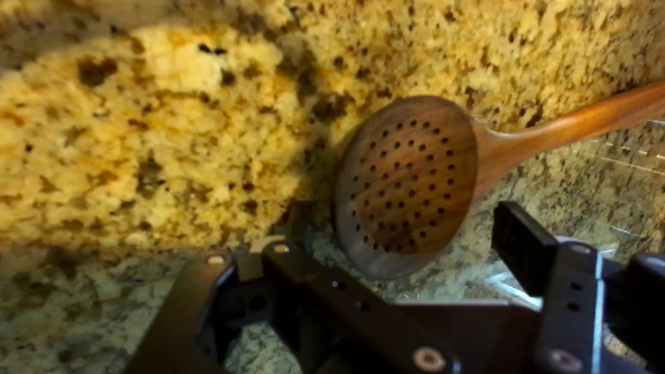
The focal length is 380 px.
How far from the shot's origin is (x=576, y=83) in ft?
0.724

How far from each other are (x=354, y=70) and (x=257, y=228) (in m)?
0.075

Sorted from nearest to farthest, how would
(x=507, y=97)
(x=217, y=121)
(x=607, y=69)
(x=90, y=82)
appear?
(x=90, y=82)
(x=217, y=121)
(x=507, y=97)
(x=607, y=69)

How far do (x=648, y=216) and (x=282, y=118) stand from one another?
0.337 m

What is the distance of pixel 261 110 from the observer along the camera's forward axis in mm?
141

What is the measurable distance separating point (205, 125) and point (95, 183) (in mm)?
39

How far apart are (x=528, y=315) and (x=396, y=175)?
85 millimetres

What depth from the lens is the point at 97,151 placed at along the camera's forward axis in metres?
0.120

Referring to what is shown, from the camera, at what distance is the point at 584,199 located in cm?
26.6

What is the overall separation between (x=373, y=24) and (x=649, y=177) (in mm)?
280

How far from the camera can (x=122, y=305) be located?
0.460 ft

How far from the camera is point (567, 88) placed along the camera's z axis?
0.717 ft

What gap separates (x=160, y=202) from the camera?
0.135 m

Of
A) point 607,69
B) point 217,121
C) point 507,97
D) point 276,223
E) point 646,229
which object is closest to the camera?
point 217,121

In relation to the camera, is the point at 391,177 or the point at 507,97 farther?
the point at 507,97

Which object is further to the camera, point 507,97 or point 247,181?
point 507,97

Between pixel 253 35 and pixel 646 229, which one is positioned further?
pixel 646 229

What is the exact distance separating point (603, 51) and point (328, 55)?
179 millimetres

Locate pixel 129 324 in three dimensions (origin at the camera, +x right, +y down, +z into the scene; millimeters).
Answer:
(-78, 52, 144)

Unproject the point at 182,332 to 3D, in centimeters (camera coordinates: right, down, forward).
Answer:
(-3.3, 3.1, 8.2)

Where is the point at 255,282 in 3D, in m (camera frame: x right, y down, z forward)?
(-0.023, 0.027, 0.110)

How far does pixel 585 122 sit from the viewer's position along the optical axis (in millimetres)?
216

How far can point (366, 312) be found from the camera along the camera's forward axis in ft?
0.268
